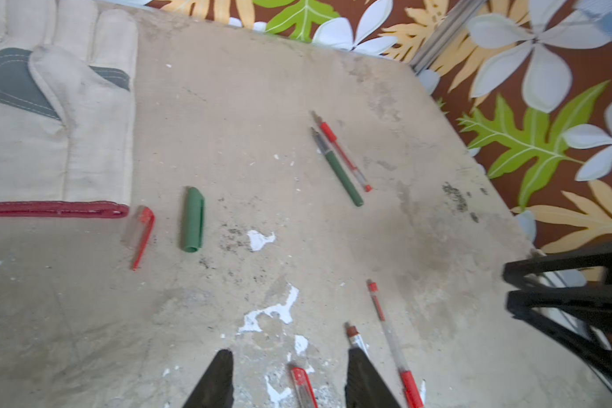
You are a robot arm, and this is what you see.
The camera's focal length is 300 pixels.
- Along the approach vector, what's the offset from the TCP to the loose red cap at (141, 233)?
- Approx. 147 millimetres
- For the loose dark green cap at (192, 219), what's the left/right correction for the gripper?
- Left by 87 millimetres
- Forward distance along the gripper's axis, fingertips to the loose dark green cap at (192, 219)?
- Approx. 165 millimetres
